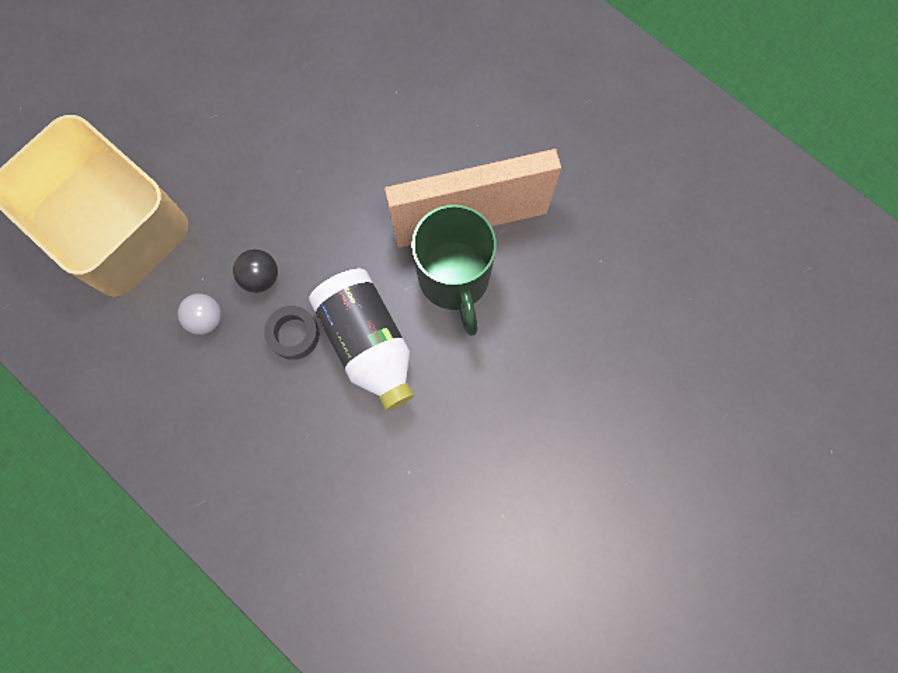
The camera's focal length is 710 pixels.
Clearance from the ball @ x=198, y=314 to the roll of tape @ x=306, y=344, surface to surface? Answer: about 45mm
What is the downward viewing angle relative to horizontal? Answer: about 77 deg
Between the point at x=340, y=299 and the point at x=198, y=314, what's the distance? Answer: about 140mm
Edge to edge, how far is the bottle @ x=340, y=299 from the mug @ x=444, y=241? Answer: about 40mm
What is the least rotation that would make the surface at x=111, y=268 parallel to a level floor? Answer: about 90 deg
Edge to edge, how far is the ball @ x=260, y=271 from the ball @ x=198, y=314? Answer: about 27mm
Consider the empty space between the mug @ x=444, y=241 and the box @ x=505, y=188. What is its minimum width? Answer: about 4mm
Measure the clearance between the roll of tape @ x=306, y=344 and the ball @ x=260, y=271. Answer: about 24mm
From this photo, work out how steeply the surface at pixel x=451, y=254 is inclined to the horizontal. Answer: about 0 deg
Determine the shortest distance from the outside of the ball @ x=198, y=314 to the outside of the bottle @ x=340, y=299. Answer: about 90mm
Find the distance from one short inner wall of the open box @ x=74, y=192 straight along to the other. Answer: about 135mm
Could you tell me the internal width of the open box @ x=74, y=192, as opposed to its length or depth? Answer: about 108mm
